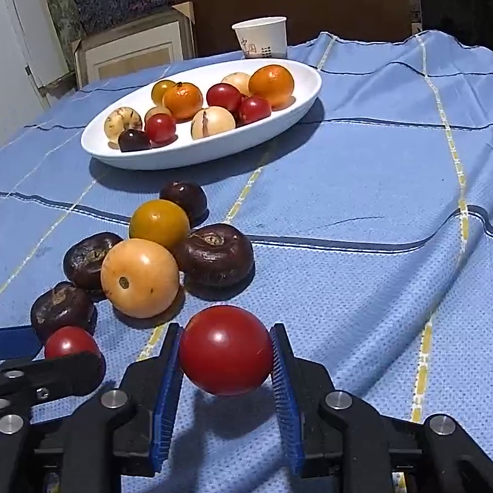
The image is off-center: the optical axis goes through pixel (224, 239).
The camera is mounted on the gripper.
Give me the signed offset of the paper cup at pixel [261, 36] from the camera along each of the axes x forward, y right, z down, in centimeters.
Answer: (39.1, 4.3, -26.9)
